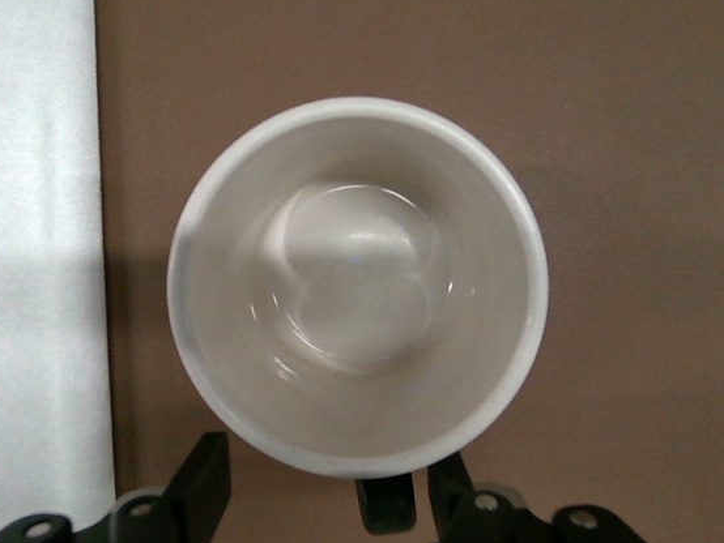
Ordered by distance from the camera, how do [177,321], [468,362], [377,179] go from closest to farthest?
1. [177,321]
2. [468,362]
3. [377,179]

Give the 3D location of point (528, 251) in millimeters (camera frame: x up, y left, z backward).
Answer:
(5, -43, -130)

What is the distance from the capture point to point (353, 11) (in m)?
0.20

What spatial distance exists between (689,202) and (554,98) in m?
0.07

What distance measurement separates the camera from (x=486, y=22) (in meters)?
0.20

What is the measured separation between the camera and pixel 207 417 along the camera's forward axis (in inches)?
8.46

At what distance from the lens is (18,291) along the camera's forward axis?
21.0 centimetres

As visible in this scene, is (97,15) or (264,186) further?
(97,15)

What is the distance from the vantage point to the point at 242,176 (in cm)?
14.0

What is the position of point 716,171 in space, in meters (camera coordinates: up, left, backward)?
(0.041, -0.147, -0.207)

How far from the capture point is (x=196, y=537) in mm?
132

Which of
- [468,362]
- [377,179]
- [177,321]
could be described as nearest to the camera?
[177,321]

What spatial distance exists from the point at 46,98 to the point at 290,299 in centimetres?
13.0

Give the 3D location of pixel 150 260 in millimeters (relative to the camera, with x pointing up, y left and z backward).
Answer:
(5, 89, -211)

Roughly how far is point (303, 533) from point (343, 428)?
0.09 meters

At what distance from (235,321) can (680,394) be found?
0.607 ft

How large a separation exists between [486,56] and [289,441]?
0.17 meters

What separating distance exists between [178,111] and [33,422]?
145 millimetres

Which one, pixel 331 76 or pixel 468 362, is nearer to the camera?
pixel 468 362

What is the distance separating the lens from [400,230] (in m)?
0.21

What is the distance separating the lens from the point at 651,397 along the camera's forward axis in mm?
212

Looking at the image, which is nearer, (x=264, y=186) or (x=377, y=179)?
(x=264, y=186)

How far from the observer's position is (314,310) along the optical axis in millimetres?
210
